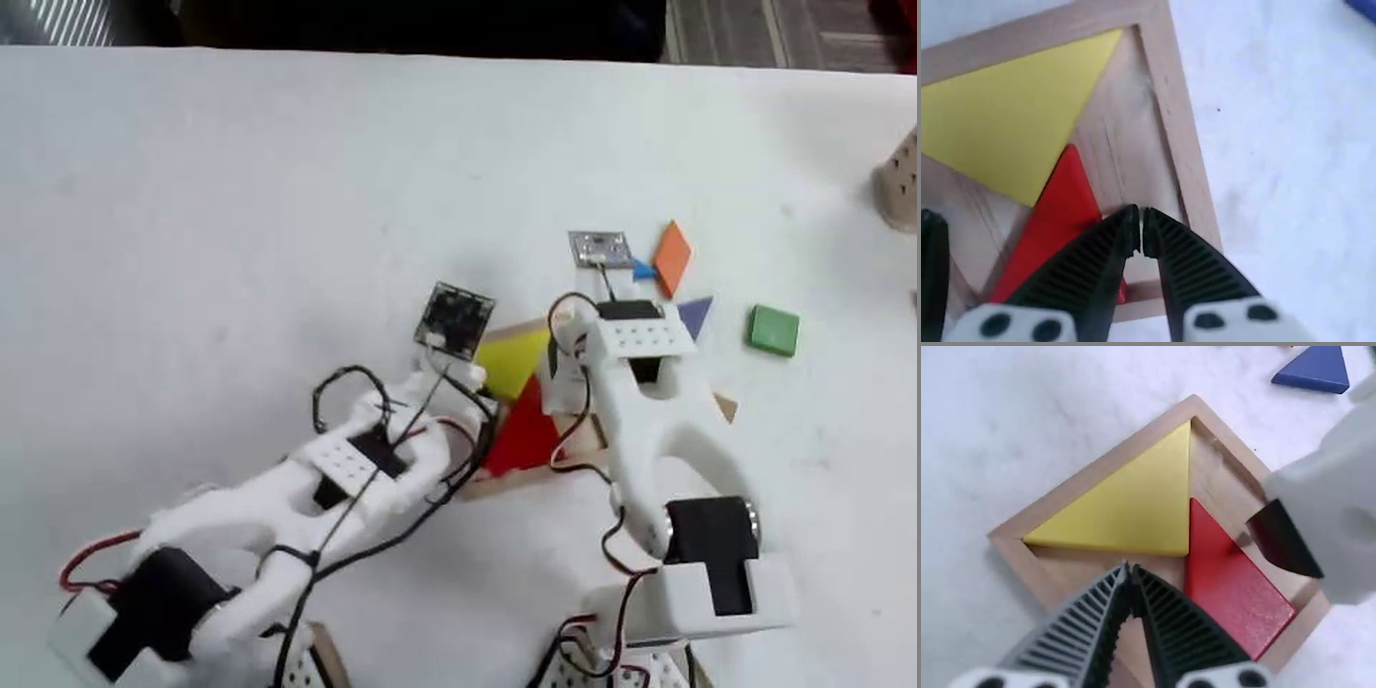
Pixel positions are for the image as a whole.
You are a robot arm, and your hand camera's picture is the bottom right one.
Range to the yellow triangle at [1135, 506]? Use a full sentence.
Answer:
The yellow triangle at [1135, 506] is at a depth of 14.2 centimetres.
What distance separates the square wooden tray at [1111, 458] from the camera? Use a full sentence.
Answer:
The square wooden tray at [1111, 458] lies at roughly 14.6 centimetres from the camera.
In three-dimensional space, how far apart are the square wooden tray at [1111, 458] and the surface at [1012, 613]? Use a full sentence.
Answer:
The square wooden tray at [1111, 458] and the surface at [1012, 613] sit about 7.6 centimetres from each other.
